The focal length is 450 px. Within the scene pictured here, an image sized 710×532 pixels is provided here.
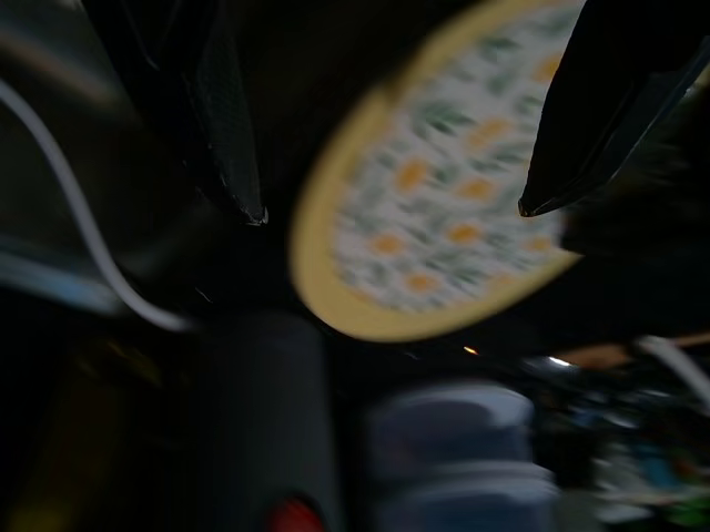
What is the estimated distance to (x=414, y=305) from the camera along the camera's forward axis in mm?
277

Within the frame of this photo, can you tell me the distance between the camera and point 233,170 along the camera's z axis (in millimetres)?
88

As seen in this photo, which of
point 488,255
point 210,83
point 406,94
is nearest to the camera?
point 210,83

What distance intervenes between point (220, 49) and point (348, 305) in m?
0.20

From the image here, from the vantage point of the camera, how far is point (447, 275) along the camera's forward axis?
0.27m

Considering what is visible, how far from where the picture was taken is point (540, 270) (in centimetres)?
27.5

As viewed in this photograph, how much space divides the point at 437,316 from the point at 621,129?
22.2 cm

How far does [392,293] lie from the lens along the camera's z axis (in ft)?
0.87

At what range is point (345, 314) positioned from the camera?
264 millimetres

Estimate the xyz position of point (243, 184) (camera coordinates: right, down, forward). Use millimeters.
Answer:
(-24, -16, 94)

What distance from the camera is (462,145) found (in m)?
0.20

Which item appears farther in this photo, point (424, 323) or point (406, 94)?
point (424, 323)

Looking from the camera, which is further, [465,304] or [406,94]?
[465,304]

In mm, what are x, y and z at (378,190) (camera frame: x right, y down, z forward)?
(11, -33, 208)

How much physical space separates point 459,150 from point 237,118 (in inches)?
5.34

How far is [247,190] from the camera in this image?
9.8 cm

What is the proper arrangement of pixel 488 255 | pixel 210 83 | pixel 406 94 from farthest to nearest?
pixel 488 255 > pixel 406 94 > pixel 210 83

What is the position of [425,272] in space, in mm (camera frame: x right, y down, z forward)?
(40, 6, 261)

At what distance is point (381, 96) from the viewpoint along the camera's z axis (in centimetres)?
17.1

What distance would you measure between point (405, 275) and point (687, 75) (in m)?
0.20

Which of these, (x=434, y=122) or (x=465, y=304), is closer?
(x=434, y=122)

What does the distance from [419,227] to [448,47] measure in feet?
0.32

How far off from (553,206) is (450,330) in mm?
240
